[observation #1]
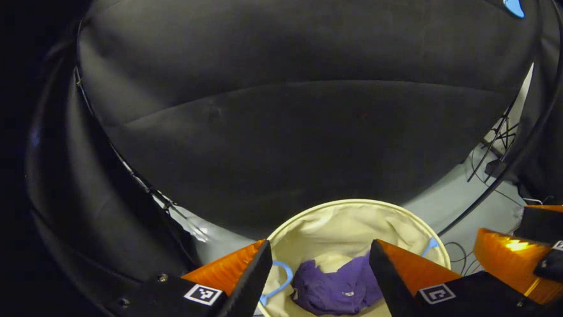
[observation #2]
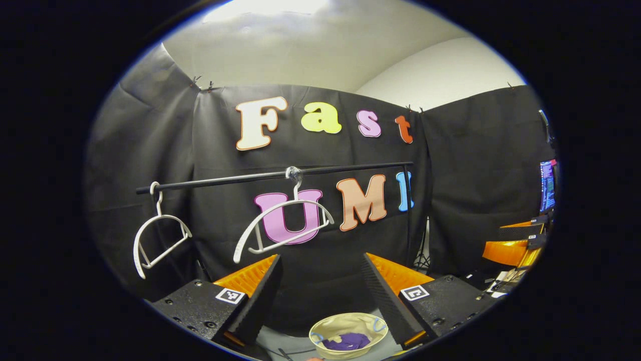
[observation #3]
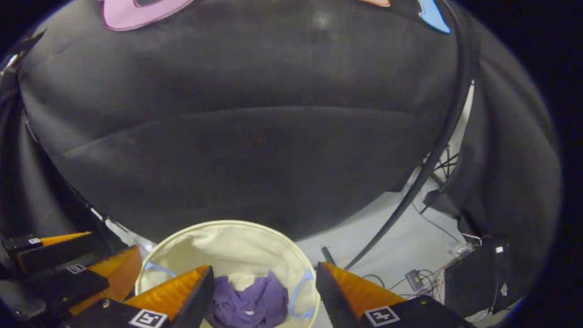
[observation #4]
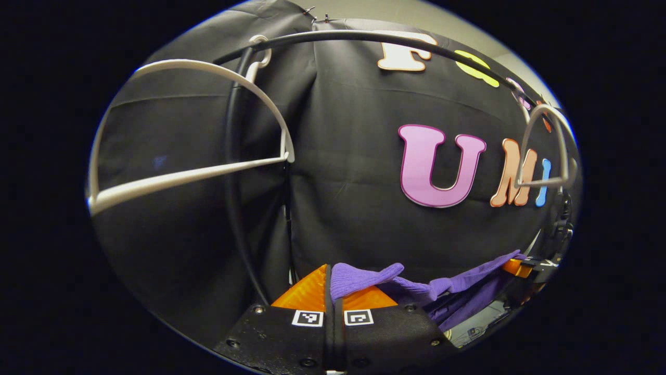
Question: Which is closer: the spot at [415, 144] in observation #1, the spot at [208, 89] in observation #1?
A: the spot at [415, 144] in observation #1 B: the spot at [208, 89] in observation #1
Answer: B

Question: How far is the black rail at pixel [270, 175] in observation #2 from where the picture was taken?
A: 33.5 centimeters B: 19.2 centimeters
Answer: A

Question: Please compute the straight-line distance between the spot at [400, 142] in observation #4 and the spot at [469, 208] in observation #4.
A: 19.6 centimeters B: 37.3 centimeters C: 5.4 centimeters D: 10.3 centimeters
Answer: B

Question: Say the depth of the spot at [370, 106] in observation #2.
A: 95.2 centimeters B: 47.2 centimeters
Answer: A

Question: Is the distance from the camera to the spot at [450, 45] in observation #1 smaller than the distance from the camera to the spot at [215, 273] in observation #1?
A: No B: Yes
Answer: A

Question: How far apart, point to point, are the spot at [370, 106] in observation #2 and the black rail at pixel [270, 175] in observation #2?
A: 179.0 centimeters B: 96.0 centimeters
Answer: B

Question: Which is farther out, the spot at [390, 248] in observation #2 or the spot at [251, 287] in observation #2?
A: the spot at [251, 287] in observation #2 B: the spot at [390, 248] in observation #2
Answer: B

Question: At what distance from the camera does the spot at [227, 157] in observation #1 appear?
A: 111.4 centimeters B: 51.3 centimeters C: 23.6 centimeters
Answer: B

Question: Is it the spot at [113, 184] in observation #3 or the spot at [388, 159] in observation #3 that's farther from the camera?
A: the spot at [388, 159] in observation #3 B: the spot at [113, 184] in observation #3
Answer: A

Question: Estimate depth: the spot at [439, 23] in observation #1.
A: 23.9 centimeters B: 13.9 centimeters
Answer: A

